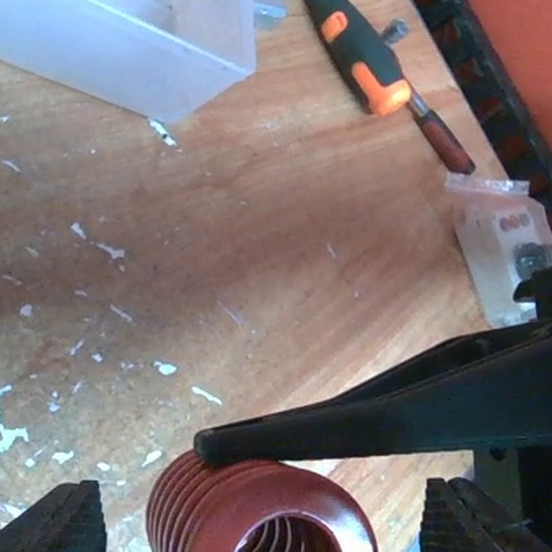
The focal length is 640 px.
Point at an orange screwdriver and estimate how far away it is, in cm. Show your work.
Location: (367, 64)
Edge pixels: (337, 65), (379, 34)
Span in pixels = √((379 − 337)² + (65 − 34)²) = 52 px
True span ≈ 4.0 cm
Depth = focal length × true span ÷ span in pixels = 640 × 4.0 ÷ 52 = 49.2 cm
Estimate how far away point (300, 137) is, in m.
0.452
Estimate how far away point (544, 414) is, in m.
0.100
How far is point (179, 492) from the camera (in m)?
0.103
